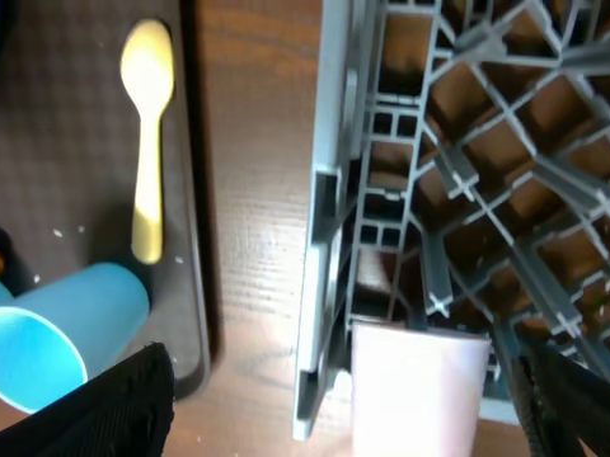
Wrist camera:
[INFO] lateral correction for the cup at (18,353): left
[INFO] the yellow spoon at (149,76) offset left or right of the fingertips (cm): left: 11.5
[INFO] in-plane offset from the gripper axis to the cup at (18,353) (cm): left: 20.4 and down: 11.2
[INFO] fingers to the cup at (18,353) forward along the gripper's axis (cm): 13.1
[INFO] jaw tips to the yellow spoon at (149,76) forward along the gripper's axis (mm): 192
